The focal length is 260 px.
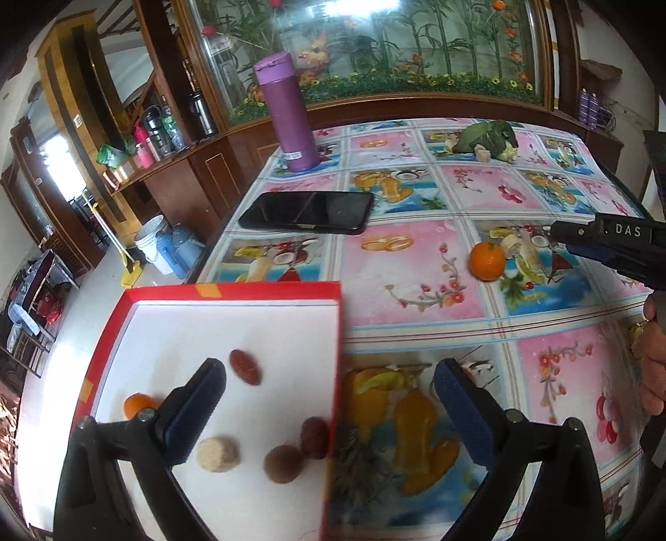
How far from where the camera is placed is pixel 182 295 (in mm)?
230

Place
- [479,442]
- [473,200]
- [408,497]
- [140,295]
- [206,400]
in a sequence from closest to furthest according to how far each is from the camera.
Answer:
[479,442], [206,400], [408,497], [140,295], [473,200]

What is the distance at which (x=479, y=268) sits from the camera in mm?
190

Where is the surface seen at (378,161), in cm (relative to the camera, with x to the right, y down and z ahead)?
(8.4, -21.2, 39.0)

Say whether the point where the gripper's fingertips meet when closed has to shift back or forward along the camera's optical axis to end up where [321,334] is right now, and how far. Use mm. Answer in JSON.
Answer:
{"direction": "forward", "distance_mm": 66}

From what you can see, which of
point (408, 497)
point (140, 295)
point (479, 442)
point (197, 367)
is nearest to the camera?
point (479, 442)

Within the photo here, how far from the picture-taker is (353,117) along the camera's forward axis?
3.320ft

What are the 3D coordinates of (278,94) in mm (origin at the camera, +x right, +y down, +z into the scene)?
(-80, -304, 314)

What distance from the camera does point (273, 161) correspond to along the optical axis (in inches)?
17.67

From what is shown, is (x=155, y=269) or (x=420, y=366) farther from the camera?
(x=155, y=269)

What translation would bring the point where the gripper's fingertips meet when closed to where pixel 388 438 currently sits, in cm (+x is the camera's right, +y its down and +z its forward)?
(3.8, 6.2, 1.1)

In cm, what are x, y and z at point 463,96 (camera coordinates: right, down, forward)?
(63.2, -89.2, 82.4)

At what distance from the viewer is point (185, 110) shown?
101.8 cm

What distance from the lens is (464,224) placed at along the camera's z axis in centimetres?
24.8

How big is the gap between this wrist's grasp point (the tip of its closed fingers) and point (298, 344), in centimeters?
6.8

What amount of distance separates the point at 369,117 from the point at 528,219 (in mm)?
1054

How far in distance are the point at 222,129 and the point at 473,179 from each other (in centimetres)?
132.4

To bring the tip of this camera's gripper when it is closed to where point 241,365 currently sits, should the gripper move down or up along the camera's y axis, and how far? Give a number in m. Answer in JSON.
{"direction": "down", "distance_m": 0.022}

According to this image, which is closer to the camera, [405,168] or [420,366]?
[420,366]

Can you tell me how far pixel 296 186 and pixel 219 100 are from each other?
116.4cm

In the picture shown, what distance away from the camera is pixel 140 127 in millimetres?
1120

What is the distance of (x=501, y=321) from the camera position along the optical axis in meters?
0.171

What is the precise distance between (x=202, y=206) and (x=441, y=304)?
150.3 centimetres

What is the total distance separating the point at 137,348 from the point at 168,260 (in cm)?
151.5

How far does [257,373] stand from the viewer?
17.5cm

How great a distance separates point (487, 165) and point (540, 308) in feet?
0.932

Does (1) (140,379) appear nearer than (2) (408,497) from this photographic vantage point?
No
